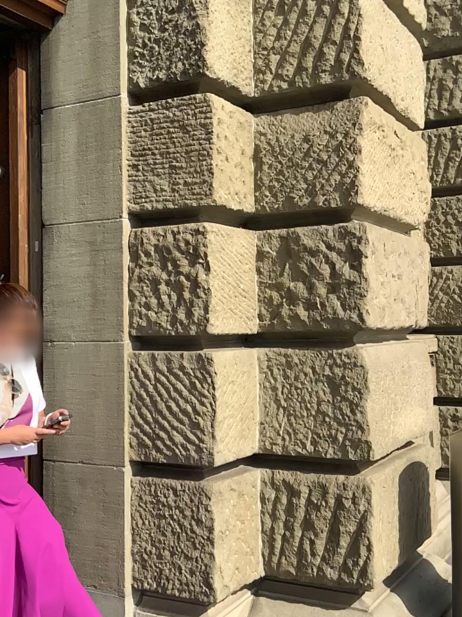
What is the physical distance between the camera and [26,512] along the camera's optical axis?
2.77m

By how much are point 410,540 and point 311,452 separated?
2.48ft

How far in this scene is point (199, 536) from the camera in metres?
2.91

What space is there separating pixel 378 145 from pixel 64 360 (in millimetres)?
1610

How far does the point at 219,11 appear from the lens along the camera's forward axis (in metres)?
3.02

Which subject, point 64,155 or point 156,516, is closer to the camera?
point 156,516

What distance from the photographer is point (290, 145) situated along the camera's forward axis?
124 inches

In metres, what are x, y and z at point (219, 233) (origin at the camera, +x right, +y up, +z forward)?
(-0.04, 0.29, 2.94)

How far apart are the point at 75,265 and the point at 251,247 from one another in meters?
0.77

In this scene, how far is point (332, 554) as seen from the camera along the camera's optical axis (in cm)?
302

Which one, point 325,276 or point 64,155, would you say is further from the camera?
point 64,155

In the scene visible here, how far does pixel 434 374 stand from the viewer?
3638 mm

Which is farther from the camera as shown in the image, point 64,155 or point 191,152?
point 64,155

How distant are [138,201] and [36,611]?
1.58 metres

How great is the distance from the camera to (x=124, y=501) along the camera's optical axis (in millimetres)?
3039

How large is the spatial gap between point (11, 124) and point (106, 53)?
0.59m

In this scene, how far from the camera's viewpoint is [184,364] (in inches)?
117

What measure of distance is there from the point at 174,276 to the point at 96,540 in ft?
3.76

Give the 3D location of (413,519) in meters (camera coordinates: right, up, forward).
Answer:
(0.84, -0.96, 3.44)

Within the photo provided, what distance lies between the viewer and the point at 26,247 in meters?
3.40

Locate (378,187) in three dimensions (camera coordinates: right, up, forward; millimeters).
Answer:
(605, 495, 3063)
